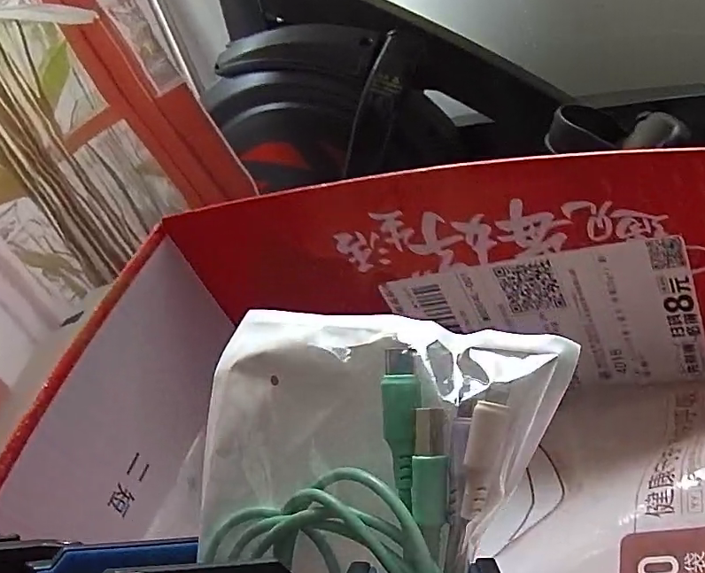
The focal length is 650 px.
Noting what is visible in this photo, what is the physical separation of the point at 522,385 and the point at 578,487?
0.292 ft

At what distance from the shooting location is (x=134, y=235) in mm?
689

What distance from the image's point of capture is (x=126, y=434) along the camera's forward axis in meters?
0.279

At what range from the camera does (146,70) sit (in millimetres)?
706

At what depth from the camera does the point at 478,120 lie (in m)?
0.801

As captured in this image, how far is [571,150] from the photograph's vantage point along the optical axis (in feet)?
1.792

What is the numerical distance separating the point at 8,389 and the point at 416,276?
45.2 cm

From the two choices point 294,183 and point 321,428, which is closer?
point 321,428

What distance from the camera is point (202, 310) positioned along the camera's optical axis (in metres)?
0.330

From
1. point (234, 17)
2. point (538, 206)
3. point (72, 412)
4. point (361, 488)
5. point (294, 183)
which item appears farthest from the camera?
point (294, 183)

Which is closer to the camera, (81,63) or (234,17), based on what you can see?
(81,63)

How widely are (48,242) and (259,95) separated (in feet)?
1.195

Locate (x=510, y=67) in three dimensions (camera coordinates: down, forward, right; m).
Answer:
(-0.261, 0.731, 0.175)

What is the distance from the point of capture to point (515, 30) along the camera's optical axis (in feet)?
3.158

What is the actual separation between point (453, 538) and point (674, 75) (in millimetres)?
966

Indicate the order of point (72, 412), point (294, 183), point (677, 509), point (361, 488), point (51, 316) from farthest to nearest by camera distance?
1. point (294, 183)
2. point (51, 316)
3. point (72, 412)
4. point (677, 509)
5. point (361, 488)

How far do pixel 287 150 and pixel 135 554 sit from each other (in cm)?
77.3

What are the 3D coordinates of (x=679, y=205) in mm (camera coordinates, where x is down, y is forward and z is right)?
(-32, 208, 110)

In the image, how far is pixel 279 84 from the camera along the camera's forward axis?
830mm

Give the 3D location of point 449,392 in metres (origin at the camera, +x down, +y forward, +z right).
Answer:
(0.024, 0.150, 0.022)

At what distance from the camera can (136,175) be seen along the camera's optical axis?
2.263 feet

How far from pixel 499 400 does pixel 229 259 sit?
19.6 centimetres

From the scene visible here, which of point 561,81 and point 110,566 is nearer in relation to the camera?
point 110,566
